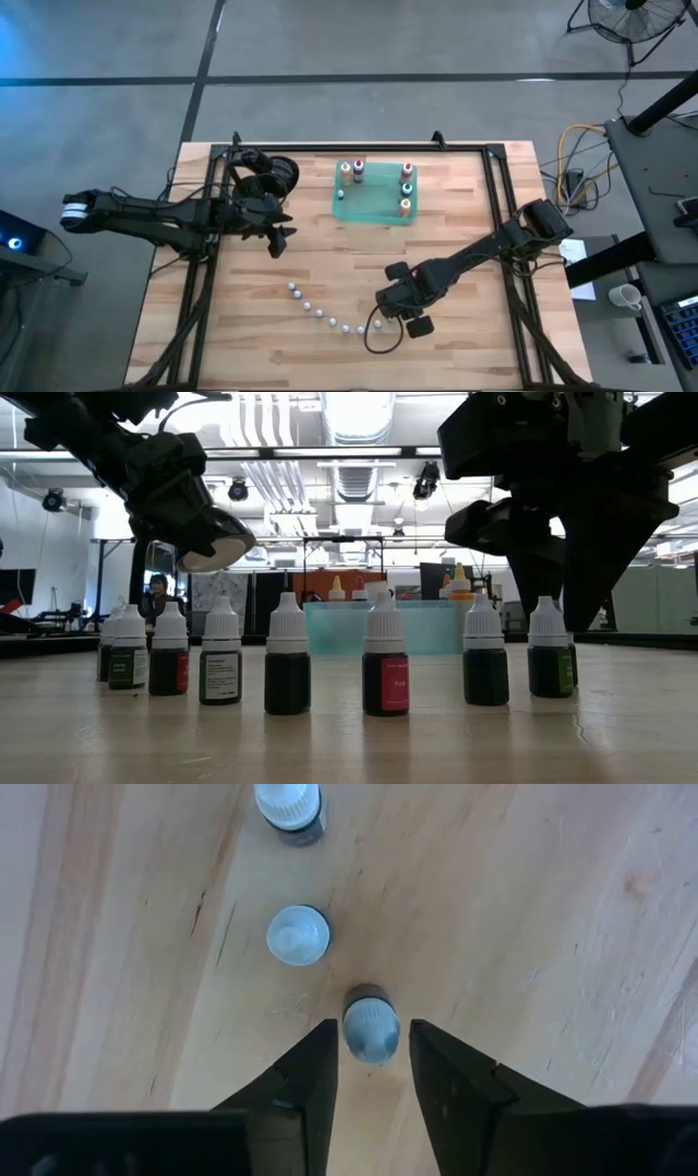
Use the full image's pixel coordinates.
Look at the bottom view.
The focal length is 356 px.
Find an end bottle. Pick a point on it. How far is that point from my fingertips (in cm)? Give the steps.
Where the fingertips would meet: at (383, 1040), depth: about 10.9 cm
End bottle: at (371, 1026), depth: about 10.1 cm
Ahead = object depth - fingertip depth = 10.1 - 10.9 = -0.8 cm
Right of the fingertips: about -0.4 cm
Down from the fingertips: about -0.5 cm
Straight-line distance = sqrt(ahead^2 + right^2 + down^2) = sqrt((-0.8)^2 + (-0.4)^2 + (-0.5)^2) = 1.0 cm
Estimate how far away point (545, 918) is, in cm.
13.1
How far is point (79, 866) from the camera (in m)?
0.132
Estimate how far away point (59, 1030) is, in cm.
14.2
